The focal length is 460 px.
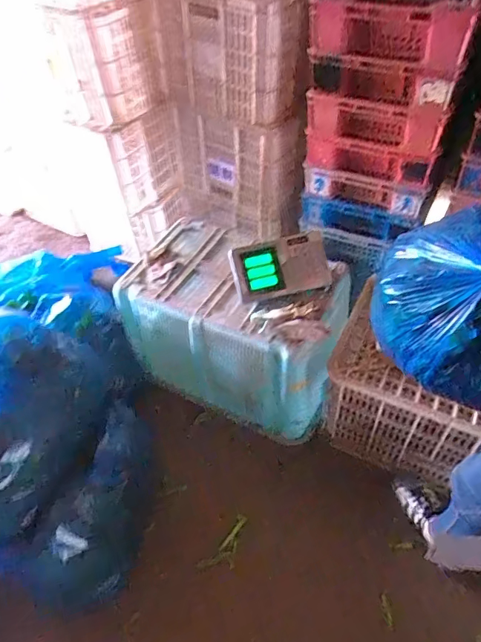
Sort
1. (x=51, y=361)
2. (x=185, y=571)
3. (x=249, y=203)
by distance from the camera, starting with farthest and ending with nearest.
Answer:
(x=249, y=203) → (x=185, y=571) → (x=51, y=361)

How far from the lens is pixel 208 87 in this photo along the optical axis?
4.205ft

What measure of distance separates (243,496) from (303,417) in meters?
0.28

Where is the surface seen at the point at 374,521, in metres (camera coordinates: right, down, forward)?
(0.353, 0.526, 1.207)

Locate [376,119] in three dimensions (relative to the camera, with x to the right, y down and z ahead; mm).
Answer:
(335, -496, 1130)

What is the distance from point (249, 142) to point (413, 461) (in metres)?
1.01

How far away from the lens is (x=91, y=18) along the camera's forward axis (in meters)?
1.10

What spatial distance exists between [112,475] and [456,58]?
4.205 feet

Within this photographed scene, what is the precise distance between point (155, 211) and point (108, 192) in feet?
0.80

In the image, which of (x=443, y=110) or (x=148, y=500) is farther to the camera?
(x=148, y=500)

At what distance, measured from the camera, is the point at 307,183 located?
53.56 inches

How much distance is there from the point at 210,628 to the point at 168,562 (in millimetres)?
183

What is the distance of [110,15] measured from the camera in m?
1.15

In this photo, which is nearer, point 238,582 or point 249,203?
point 238,582

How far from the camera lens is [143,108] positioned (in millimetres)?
1419

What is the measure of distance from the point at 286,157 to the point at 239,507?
1100 mm

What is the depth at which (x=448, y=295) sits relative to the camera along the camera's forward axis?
69.9 centimetres

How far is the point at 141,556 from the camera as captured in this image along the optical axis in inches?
45.84

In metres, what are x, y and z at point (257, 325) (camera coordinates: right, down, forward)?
(0.042, 0.010, 1.148)

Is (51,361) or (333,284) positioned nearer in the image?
(51,361)

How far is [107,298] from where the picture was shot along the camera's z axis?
1399 mm

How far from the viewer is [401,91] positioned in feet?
3.52

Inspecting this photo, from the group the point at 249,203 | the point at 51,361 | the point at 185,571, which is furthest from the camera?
the point at 249,203
